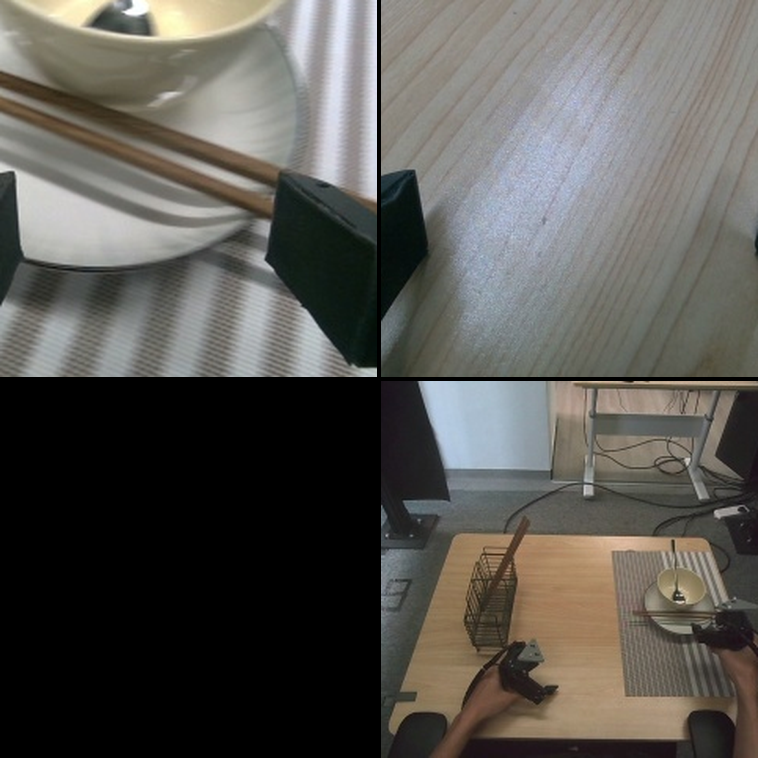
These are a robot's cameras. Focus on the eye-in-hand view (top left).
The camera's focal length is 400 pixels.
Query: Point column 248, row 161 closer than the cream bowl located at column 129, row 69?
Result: no
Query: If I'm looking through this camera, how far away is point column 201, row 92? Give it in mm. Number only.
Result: 202
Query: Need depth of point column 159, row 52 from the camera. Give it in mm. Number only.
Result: 122
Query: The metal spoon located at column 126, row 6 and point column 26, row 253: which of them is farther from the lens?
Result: metal spoon located at column 126, row 6
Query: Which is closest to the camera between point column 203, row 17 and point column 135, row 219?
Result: point column 135, row 219
